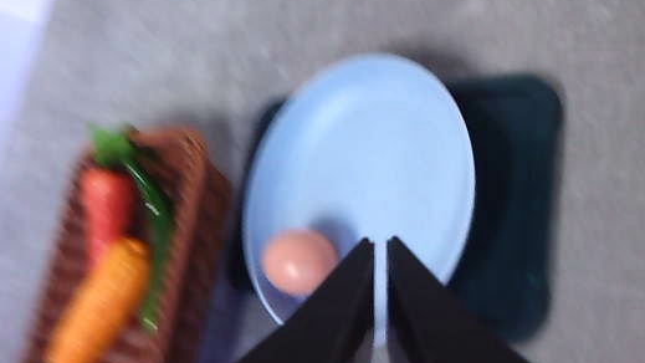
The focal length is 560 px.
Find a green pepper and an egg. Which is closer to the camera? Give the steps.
Green pepper: at (114, 151), depth ≈ 49.4 cm
Egg: at (300, 257), depth ≈ 37.4 cm
Compare the depths: 37.4 < 49.4
Closer: egg
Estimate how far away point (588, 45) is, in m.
0.342
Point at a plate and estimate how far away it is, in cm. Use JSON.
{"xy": [365, 154], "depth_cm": 40.9}
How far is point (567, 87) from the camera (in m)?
0.342
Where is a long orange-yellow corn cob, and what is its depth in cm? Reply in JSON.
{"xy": [109, 294], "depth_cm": 47.5}
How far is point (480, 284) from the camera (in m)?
0.337
